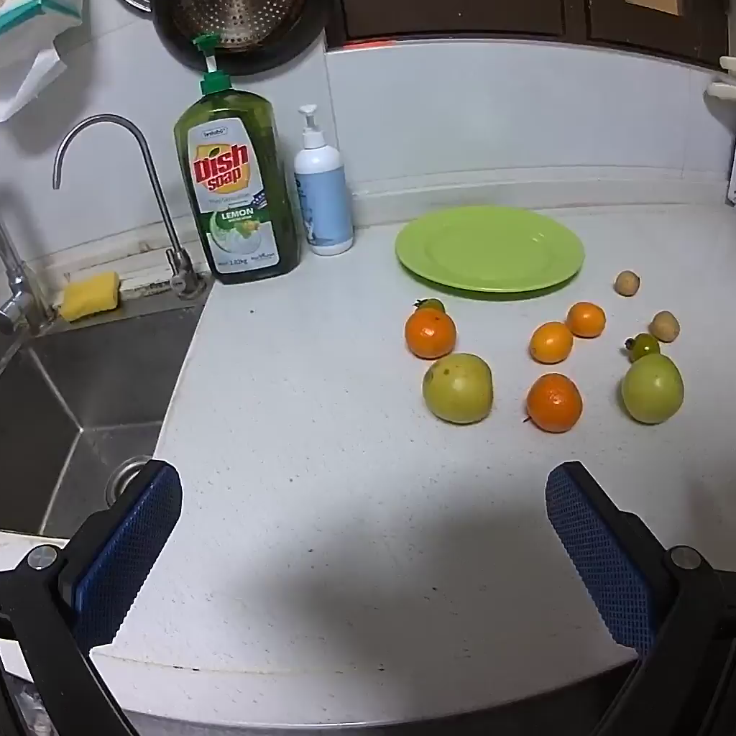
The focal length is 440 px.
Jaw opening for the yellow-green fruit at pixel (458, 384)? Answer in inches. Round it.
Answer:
2 inches.
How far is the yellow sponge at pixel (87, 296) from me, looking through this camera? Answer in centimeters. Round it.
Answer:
54 centimeters.
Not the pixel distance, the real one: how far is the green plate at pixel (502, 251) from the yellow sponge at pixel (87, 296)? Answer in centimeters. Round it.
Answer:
56 centimeters.
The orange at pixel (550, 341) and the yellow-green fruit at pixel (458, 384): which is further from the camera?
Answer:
The orange.
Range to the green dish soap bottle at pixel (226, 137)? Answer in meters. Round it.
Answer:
0.41 meters.
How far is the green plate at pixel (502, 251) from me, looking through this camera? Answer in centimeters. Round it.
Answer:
50 centimeters.
